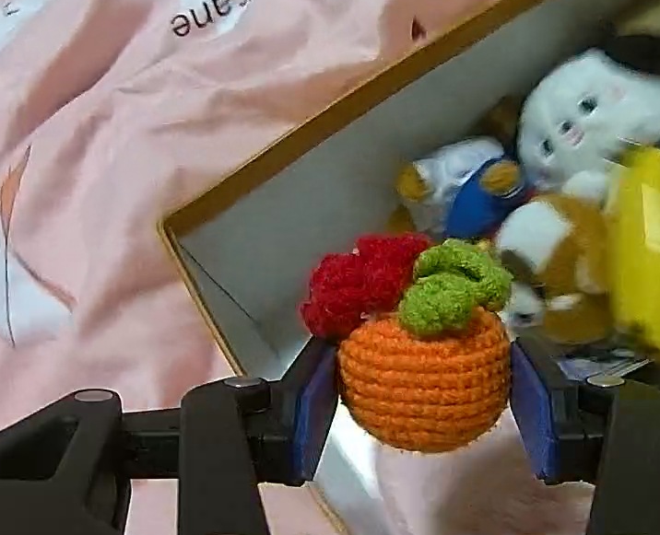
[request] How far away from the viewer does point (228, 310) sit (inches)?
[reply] 11.2 inches.
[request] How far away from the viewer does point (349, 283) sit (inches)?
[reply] 6.0 inches.
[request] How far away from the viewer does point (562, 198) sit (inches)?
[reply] 10.6 inches.
